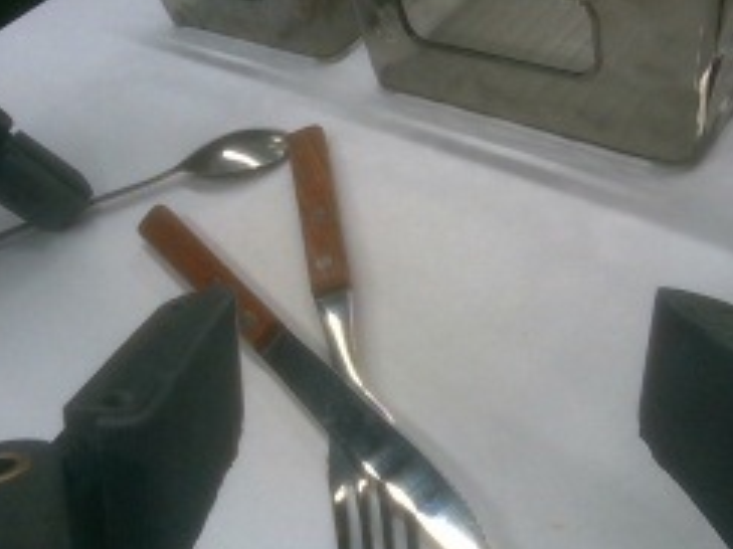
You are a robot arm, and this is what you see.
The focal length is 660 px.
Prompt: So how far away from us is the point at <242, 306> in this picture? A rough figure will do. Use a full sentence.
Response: The point at <242, 306> sits 23 cm from the camera.

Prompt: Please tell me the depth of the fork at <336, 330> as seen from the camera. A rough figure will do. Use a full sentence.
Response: The fork at <336, 330> is at a depth of 21 cm.

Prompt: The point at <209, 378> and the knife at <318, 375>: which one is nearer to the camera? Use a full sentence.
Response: Out of the point at <209, 378> and the knife at <318, 375>, closest to the camera is the point at <209, 378>.

